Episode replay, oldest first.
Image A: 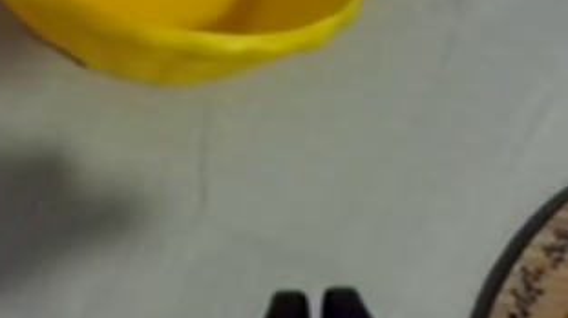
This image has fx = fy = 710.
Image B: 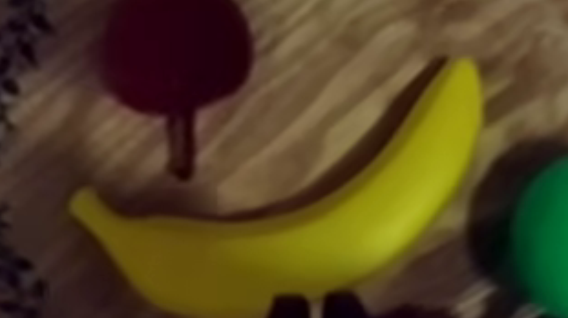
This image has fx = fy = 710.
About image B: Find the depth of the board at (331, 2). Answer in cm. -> I'd estimate 27 cm.
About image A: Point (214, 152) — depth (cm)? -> Somewhere near 38 cm.
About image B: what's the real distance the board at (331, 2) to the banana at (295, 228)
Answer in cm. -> The distance is about 9 cm.
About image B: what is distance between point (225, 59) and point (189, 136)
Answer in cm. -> Roughly 3 cm in a straight line.
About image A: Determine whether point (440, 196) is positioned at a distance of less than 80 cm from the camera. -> Yes.
